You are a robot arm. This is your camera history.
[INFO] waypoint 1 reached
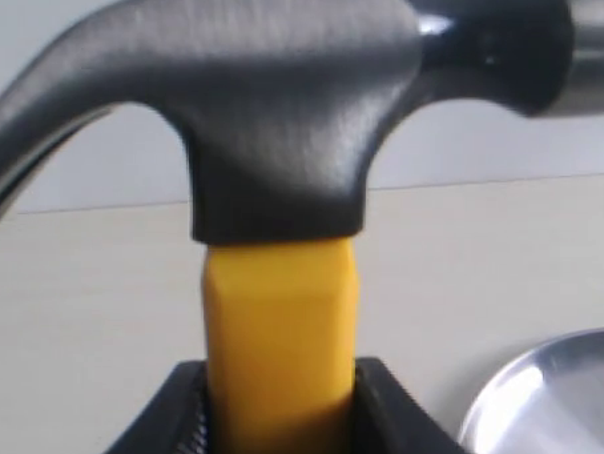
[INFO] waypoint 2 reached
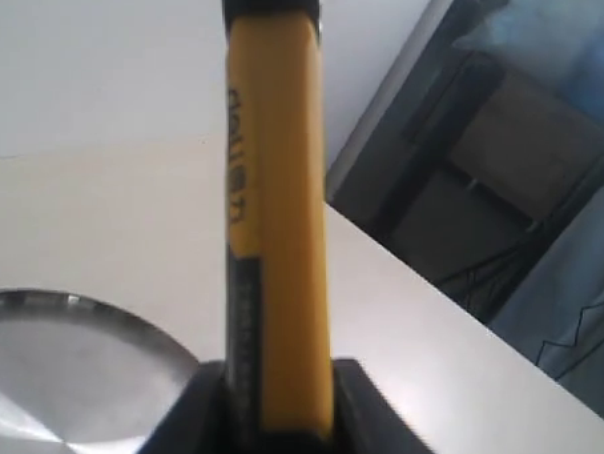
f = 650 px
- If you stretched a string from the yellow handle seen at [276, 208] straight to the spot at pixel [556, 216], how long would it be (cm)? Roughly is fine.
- Best guess: 280 centimetres.
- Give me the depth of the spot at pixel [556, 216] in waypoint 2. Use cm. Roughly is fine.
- About 269 centimetres.
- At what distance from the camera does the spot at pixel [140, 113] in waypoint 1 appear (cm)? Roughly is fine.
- Roughly 53 centimetres from the viewpoint.
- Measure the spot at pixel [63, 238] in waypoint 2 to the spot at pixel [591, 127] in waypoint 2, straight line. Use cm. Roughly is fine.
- Just about 271 centimetres.
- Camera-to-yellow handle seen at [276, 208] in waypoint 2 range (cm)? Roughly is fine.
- It's about 9 centimetres away.
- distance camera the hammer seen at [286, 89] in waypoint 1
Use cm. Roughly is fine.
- Around 8 centimetres.
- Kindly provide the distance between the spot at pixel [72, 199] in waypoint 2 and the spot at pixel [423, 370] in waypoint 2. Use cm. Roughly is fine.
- Somewhere around 42 centimetres.
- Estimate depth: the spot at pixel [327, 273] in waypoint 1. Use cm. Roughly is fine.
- 9 centimetres or so.
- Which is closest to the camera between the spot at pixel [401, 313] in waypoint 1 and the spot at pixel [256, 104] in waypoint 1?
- That's the spot at pixel [256, 104] in waypoint 1.
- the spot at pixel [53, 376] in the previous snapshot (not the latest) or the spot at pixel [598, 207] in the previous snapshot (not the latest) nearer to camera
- The spot at pixel [53, 376] in the previous snapshot (not the latest) is nearer.
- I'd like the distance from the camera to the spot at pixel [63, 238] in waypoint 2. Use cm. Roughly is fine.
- Approximately 60 centimetres.
